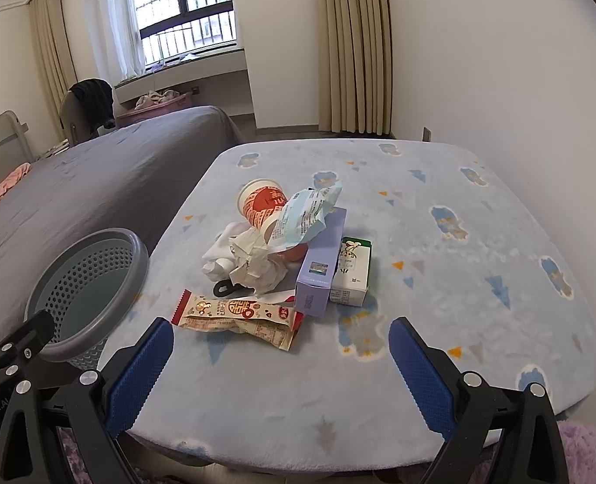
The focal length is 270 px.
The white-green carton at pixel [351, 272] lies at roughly 0.28 m from the camera.
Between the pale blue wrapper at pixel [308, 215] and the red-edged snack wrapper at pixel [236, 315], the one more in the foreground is the red-edged snack wrapper.
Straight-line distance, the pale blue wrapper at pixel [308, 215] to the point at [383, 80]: 1.80 m.
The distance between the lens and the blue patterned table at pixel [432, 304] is 0.27 m.
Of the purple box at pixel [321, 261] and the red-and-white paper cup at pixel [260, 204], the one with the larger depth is the red-and-white paper cup.
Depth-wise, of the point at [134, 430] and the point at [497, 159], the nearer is the point at [134, 430].
